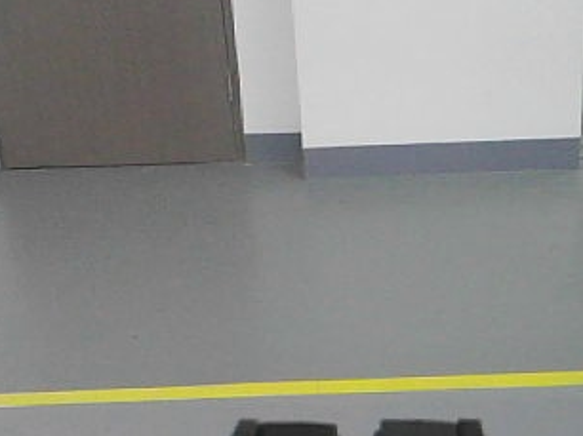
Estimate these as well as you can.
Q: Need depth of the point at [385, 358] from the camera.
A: ~201.2 cm
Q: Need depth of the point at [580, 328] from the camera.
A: ~207.3 cm
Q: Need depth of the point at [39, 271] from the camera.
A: ~265.9 cm
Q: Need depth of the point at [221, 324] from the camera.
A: ~224.5 cm
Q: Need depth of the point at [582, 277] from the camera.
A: ~232.9 cm
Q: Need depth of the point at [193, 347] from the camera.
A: ~213.8 cm
